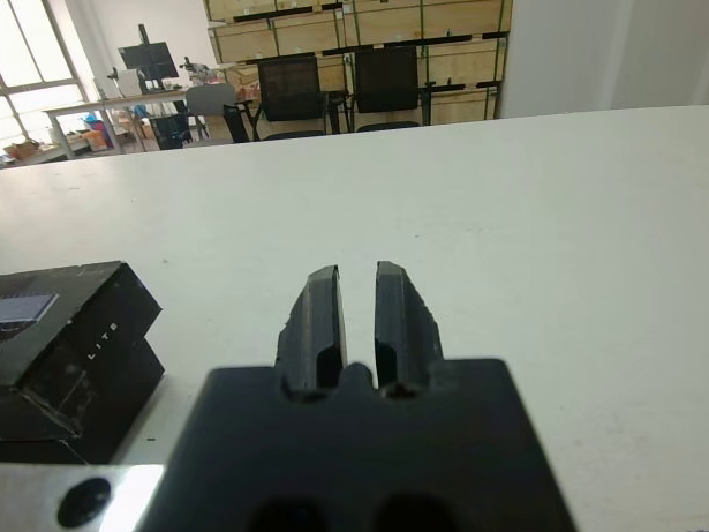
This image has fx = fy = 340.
(1) Which is the far one, the black tray at (36,424) or the surface at (674,158)? Tell me briefly.
Solution: It's the surface at (674,158).
(2) please estimate depth for the lid at (65,320)
I need it in cm. Tell me briefly.
Solution: That's 10.5 centimetres.
(3) Tell me how far into the scene the surface at (190,154) sits, measured from the camera. I need it in cm. Tell me briefly.
Solution: The depth is 58.0 centimetres.
(4) camera to the surface at (2,62) distance pls
I need it in cm. Tell me briefly.
Solution: Around 319.6 centimetres.
(5) I'd like the distance from the camera to the surface at (522,361). I need it in cm. Tell me briefly.
Solution: Close to 13.2 centimetres.
(6) What's the depth to the surface at (484,118), in cm? Tell me briefly.
Solution: Roughly 242.1 centimetres.
(7) Roughly how far is the black tray at (36,424) from the surface at (552,98) in the actual scene, in cm? Tell me briefly.
Solution: 280.2 centimetres
(8) Say how much deeper the surface at (552,98) sits than the surface at (640,332). I need it in cm. Tell me briefly.
Solution: About 211.3 centimetres further away.
